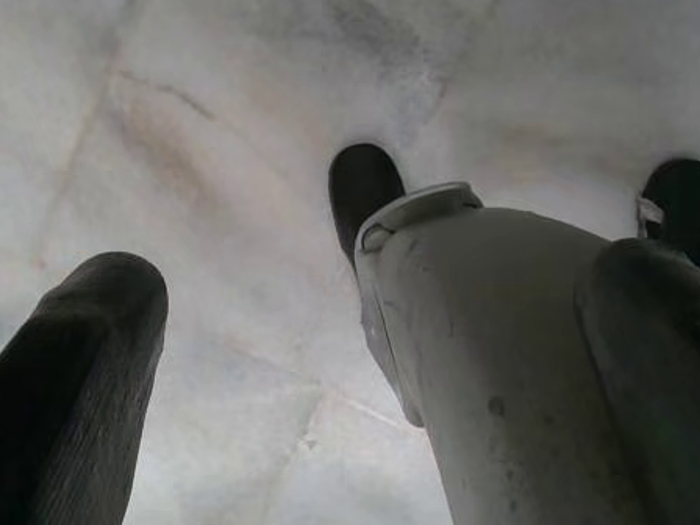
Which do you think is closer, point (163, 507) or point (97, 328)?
point (97, 328)

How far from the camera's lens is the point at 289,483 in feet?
2.001

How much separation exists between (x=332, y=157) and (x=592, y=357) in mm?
459

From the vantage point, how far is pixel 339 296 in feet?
1.869

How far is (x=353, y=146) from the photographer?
0.543m

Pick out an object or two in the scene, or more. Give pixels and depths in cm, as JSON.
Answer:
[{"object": "tiled floor", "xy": [214, 61], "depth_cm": 52.5}]

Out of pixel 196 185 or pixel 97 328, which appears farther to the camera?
pixel 196 185

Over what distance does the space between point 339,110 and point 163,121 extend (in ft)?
0.494

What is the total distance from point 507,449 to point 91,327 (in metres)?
0.069

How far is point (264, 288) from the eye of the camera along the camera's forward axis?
56.7 centimetres

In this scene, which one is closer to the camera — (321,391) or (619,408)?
(619,408)

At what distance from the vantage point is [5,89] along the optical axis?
1.719 feet

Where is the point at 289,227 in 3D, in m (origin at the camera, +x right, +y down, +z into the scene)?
(-0.053, -0.031, 0.557)

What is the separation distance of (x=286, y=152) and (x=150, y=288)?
46.3 centimetres

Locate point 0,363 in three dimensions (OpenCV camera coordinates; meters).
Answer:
(-0.038, 0.011, 0.067)

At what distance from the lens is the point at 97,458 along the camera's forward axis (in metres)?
0.070

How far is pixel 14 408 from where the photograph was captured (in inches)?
2.43

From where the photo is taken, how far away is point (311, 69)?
52.9cm
